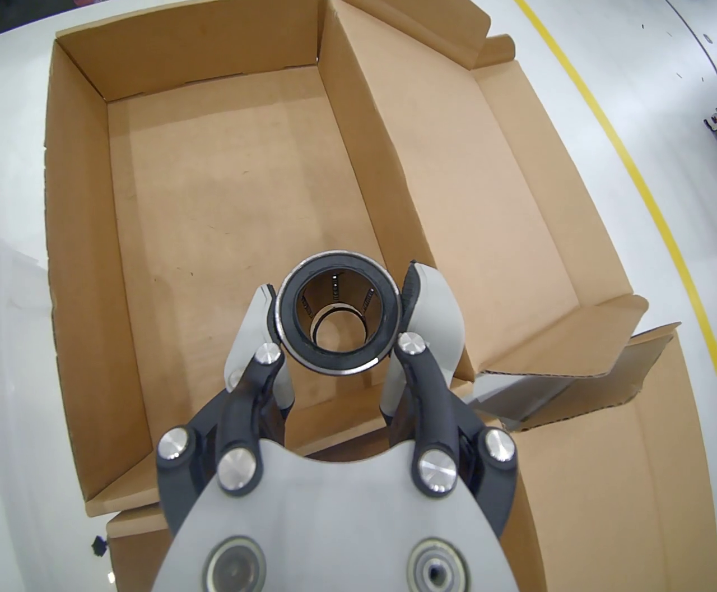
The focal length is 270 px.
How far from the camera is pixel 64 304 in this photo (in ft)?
0.461

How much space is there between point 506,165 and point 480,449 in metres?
0.302

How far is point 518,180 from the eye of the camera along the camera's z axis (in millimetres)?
279

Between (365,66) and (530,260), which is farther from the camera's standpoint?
(530,260)

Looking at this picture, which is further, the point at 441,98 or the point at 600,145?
the point at 600,145

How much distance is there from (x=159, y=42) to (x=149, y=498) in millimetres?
316

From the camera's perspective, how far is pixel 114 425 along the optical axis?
0.151 metres

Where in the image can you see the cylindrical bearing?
(336, 359)

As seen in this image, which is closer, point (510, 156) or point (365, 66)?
point (365, 66)

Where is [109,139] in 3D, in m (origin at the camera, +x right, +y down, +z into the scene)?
(-0.211, -0.129, 0.222)

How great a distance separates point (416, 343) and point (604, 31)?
2.711 metres

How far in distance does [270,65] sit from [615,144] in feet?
5.811

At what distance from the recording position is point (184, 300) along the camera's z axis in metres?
0.203

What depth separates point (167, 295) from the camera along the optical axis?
0.664 ft

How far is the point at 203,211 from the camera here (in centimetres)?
21.9

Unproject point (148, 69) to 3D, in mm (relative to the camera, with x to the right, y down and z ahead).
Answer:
(-174, -188, 216)

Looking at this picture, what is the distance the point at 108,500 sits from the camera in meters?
0.117

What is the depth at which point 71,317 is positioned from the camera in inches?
5.62
